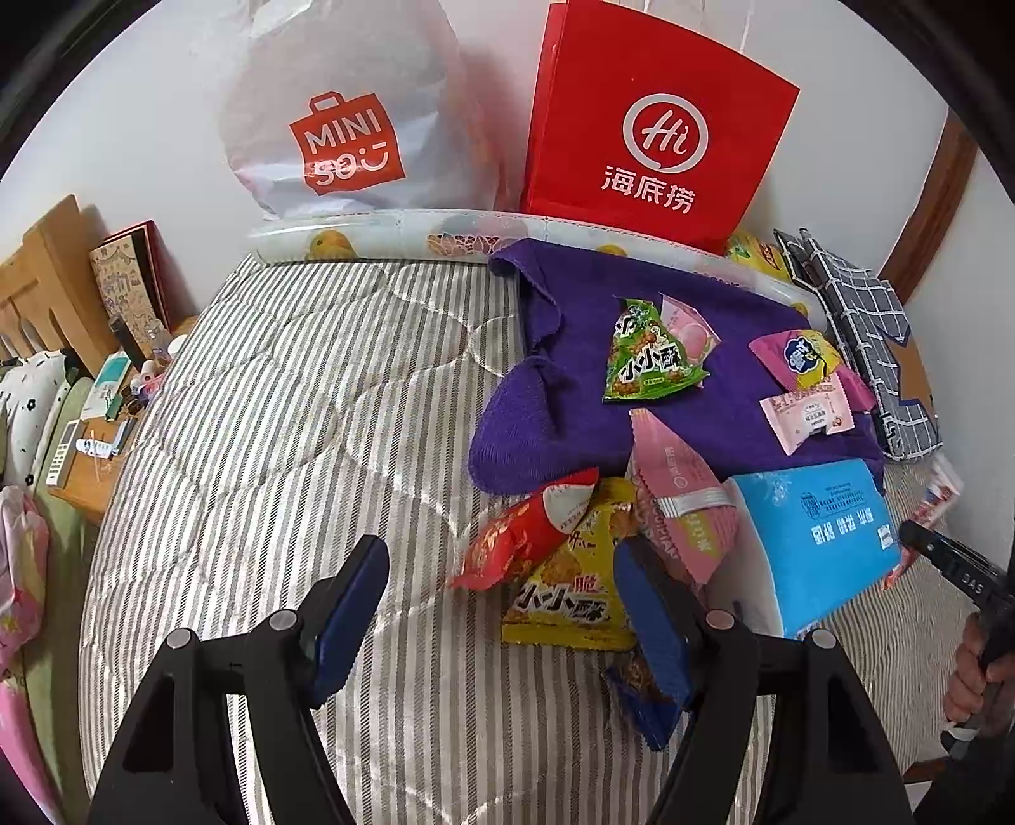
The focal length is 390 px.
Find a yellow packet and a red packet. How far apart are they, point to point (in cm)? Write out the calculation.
Yellow packet: pixel (564, 590), depth: about 15.5 cm
Red packet: pixel (520, 539), depth: about 15.0 cm
Gap in the image plane: about 3.1 cm
Depth gap = 15.5 - 15.0 = 0.5 cm
Total distance = sqrt(gap in the image plane^2 + depth gap^2) = sqrt(3.1^2 + 0.5^2) = 3.1 cm
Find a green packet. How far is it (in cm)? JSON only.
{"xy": [647, 361], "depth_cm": 22.7}
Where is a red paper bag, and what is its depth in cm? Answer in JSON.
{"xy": [653, 121], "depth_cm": 24.0}
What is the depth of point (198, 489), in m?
0.182
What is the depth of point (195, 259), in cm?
42.4
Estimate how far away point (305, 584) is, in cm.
16.6
